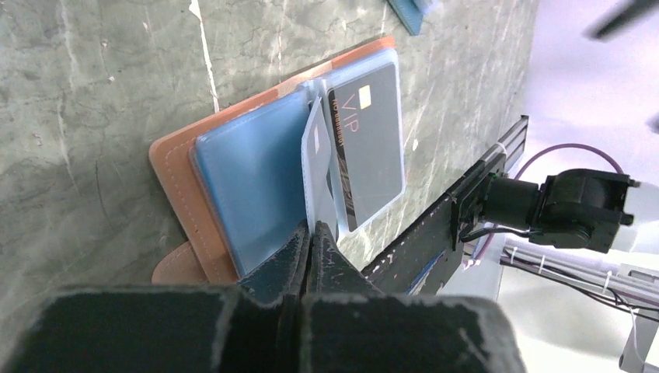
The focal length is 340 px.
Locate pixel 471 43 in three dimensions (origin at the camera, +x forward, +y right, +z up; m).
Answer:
(0.324, 0.139, 0.141)

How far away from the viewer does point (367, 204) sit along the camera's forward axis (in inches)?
7.93

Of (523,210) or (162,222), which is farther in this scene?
(523,210)

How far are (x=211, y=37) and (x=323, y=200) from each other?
0.263 ft

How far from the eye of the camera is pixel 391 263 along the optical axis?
28.3 centimetres

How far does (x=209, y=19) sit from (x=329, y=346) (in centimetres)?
12.3

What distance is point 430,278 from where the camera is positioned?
363 mm

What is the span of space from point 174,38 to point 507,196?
410mm

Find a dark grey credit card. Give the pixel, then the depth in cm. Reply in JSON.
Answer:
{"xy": [374, 148], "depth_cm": 19.2}

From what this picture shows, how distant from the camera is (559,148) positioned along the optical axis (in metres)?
0.626

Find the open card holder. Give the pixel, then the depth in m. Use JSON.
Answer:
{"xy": [234, 171], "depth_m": 0.124}

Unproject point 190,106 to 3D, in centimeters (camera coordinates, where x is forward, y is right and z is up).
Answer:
(12.0, -4.9, 3.0)

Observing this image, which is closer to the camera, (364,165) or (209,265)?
(209,265)

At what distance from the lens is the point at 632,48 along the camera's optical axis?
1.685 feet

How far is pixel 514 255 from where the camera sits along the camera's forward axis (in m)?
0.723

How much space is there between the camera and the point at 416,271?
332 mm

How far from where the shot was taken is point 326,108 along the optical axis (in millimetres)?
157

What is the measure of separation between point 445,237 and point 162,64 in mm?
343

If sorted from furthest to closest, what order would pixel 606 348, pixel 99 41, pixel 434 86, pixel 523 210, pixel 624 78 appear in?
1. pixel 606 348
2. pixel 624 78
3. pixel 523 210
4. pixel 434 86
5. pixel 99 41
